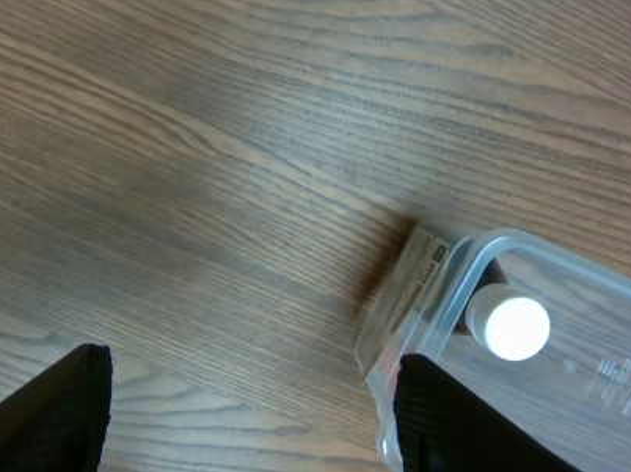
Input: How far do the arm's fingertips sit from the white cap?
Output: I estimate 0.170 m.
